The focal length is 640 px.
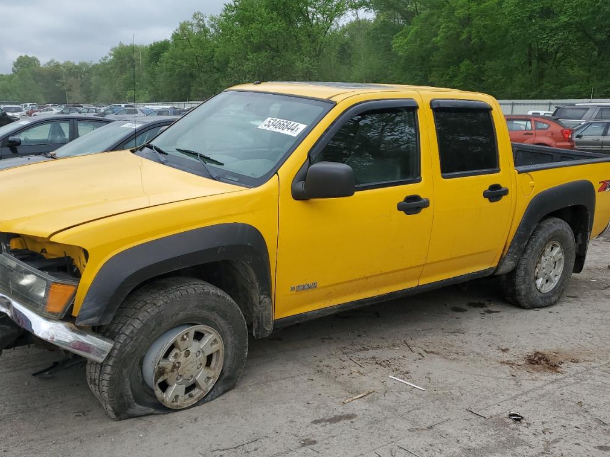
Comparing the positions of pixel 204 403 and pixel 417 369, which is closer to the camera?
pixel 204 403

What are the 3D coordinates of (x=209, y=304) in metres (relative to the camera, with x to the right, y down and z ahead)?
(-0.54, 0.43, 3.56)

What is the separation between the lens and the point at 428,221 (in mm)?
4575

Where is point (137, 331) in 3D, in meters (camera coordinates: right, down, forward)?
(-0.88, 0.54, 3.30)

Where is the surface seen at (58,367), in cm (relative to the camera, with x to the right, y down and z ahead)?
(-142, 80, 360)

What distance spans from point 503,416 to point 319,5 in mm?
59611

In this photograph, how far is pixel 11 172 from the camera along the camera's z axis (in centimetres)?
442

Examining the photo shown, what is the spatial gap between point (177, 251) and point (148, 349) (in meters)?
0.56

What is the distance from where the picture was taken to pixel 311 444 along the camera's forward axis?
3.40 meters

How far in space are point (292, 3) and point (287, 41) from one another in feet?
11.2

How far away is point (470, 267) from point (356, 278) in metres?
1.30

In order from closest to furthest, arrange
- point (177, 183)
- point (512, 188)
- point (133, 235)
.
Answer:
point (133, 235)
point (177, 183)
point (512, 188)

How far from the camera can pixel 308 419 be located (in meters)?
3.66

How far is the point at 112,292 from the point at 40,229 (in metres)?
0.47

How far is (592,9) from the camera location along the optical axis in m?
39.3

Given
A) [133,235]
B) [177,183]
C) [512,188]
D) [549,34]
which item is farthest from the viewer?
[549,34]

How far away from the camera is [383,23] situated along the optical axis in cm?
5382

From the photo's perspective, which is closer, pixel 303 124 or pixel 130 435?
pixel 130 435

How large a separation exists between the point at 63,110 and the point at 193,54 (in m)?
32.0

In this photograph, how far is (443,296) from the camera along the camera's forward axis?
20.3ft

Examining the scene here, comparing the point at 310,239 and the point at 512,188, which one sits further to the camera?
the point at 512,188

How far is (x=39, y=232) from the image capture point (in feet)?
10.0

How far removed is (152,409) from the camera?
3535 millimetres
